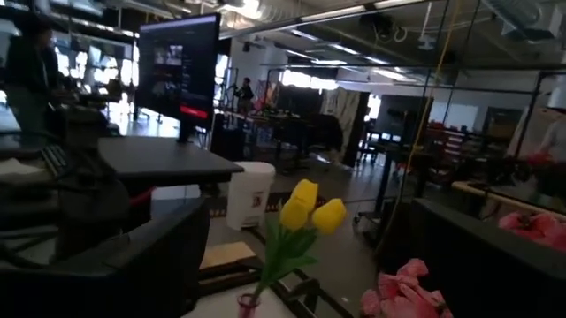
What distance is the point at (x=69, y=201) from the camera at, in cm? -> Roughly 27.4 centimetres.
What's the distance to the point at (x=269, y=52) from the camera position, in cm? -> Roughly 482.9 centimetres.
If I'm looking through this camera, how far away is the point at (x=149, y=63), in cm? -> Roughly 118.1 centimetres.
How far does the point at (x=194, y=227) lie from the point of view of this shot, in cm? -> Roughly 9.2 centimetres.
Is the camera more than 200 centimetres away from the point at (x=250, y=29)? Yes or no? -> Yes.
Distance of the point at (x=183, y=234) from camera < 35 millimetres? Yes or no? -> No.
